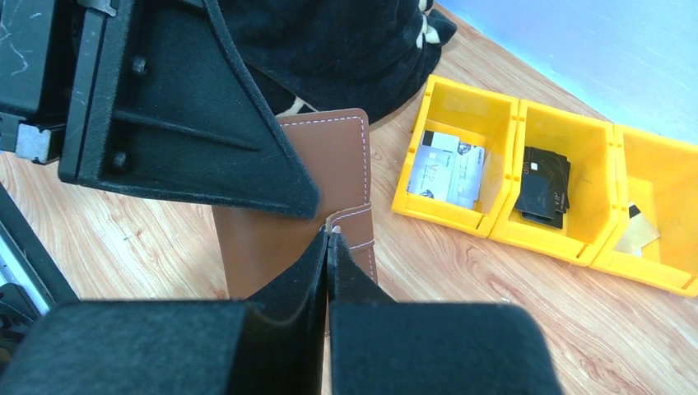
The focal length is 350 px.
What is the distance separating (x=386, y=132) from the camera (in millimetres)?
509

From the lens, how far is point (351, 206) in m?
0.158

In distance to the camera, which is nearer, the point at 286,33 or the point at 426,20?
the point at 286,33

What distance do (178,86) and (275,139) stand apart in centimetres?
3.6

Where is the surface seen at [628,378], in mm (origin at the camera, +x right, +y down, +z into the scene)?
(312, 202, 387)

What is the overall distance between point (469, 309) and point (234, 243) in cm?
13.4

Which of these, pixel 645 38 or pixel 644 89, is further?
pixel 644 89

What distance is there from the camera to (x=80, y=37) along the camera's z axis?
9.8 centimetres

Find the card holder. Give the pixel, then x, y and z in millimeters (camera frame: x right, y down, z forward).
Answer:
(325, 156), at (-8, -16, 148)

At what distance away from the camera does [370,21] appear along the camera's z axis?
0.405m

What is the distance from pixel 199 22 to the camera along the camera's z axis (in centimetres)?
11.0

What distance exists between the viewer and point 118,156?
11.0cm

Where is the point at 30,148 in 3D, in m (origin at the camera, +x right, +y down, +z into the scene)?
(-0.082, -0.012, 0.092)

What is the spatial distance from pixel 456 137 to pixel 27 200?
0.559 metres

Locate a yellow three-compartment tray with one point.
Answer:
[504, 226]

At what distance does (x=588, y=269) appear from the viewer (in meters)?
0.439

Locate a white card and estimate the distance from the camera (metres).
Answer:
[449,169], 0.473 metres

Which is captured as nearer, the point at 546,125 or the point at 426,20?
the point at 546,125

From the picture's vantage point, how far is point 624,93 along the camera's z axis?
1.718 ft

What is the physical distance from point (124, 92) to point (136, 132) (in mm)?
13
